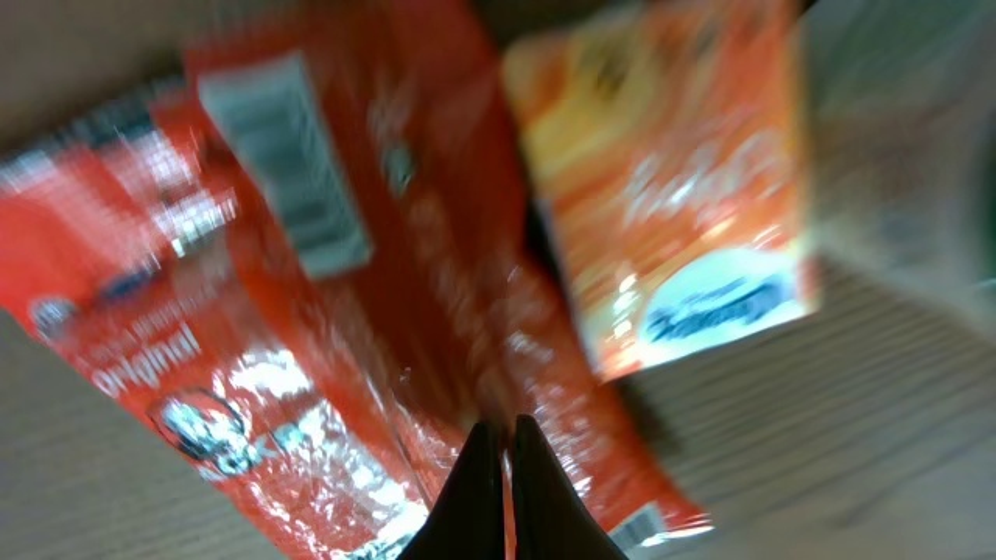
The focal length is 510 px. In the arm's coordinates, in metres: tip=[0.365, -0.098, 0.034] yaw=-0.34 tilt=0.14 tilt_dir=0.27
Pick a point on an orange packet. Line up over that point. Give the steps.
Orange packet: at (655, 95)
Spot straight below the gripper: (484, 412)
Gap right in the picture ≈ 0.031 m
Gap up in the picture ≈ 0.065 m
Picture right, in the arm's axes = (cos(yaw), sin(yaw)) = (cos(-0.34), sin(-0.34)) = (0.943, -0.333)
Picture up, in the arm's axes = (-sin(yaw), cos(yaw)) = (0.333, 0.943)
Move = gap right × picture right + gap up × picture up = 0.031 × (0.943, -0.333) + 0.065 × (0.333, 0.943) = (0.051, 0.051) m
New position = tip + move = (0.365, -0.098) + (0.051, 0.051) = (0.416, -0.047) m
Distance to move = √(0.051² + 0.051²) = 0.072 m
Lined up to begin with (within 0.02 m)? 0.072 ≥ 0.02, so no
